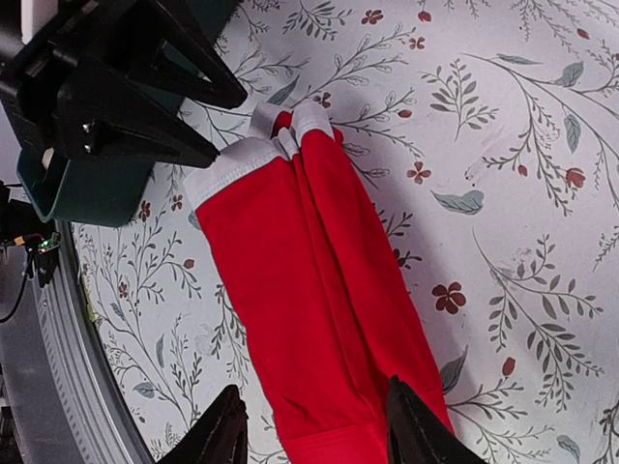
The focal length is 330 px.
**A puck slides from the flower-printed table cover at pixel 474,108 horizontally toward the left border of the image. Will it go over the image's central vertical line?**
yes

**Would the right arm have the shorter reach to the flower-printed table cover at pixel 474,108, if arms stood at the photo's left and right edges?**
yes

